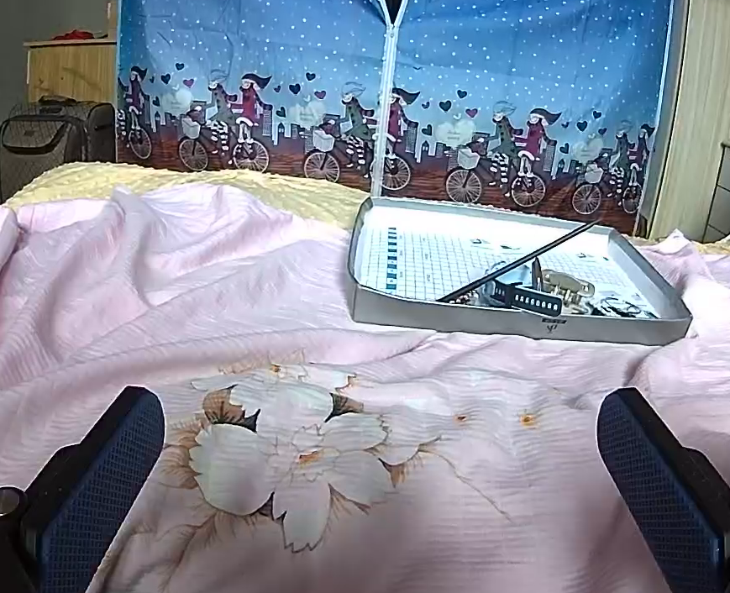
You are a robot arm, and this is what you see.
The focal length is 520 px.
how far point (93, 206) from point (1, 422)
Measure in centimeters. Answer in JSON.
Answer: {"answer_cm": 39.4}
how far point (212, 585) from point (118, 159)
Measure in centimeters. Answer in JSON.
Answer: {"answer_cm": 143.5}
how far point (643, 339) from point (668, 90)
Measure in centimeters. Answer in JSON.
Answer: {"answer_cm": 114.0}
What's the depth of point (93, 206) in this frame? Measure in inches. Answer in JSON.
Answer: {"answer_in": 20.7}
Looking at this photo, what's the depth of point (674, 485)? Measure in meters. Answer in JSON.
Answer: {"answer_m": 0.073}
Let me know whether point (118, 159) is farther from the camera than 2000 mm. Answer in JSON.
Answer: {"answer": false}
